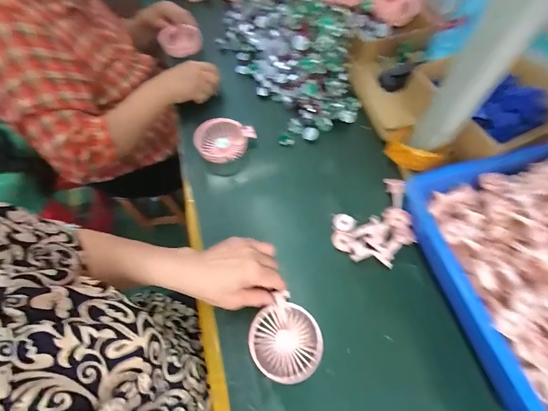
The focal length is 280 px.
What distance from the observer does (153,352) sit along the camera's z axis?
29.5cm

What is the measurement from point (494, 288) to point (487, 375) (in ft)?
0.364

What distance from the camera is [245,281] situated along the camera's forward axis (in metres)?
0.336

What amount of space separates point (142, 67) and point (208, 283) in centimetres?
60.0

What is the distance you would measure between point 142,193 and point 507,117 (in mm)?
853

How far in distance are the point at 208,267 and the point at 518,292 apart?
14.03 inches

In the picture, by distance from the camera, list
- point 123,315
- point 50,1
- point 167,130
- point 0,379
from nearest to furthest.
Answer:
point 0,379
point 123,315
point 50,1
point 167,130

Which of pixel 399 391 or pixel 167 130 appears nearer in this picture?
pixel 399 391

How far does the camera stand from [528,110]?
449mm

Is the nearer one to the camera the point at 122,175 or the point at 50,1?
the point at 50,1

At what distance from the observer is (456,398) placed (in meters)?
0.348

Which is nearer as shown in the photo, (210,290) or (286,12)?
(210,290)

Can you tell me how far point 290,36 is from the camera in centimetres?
57.3

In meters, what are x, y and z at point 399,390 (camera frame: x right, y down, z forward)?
(0.167, 0.245, 0.374)

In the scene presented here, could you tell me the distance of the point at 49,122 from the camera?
498 mm

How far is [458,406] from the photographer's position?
343 mm

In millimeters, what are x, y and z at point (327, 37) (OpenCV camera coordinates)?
(104, -325, 545)

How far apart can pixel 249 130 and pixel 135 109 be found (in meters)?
0.227

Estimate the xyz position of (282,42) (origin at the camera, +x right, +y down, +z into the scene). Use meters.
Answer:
(0.018, -0.340, 0.590)

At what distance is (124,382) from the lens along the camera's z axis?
0.816 ft

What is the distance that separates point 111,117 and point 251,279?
1.422 ft

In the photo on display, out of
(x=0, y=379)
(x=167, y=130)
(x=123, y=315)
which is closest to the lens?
(x=0, y=379)

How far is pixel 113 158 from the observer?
0.562 metres
